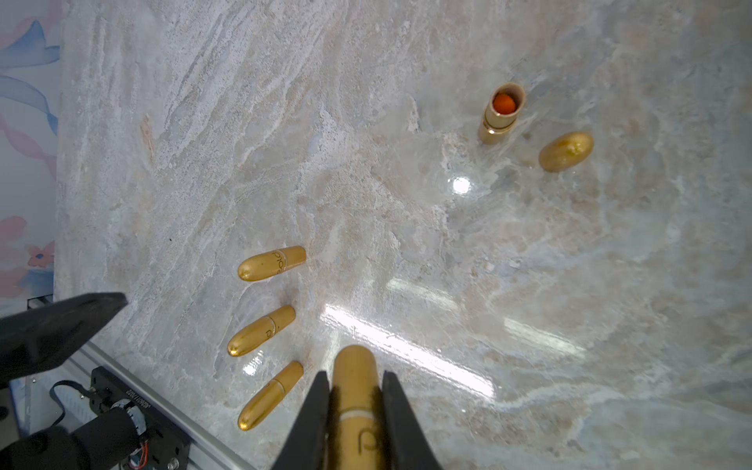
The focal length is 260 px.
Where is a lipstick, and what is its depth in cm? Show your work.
Position in the image: (355, 391)
Edge pixels: (329, 407), (382, 407)
Size in pixels = 382 - 329 = 53 px
Real size ~ 1.5 cm
Depth = focal length * real size / size in pixels = 260 * 1.5 / 53 = 7.4 cm
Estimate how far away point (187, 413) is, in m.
0.338
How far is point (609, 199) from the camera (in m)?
0.171
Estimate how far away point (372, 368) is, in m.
0.092
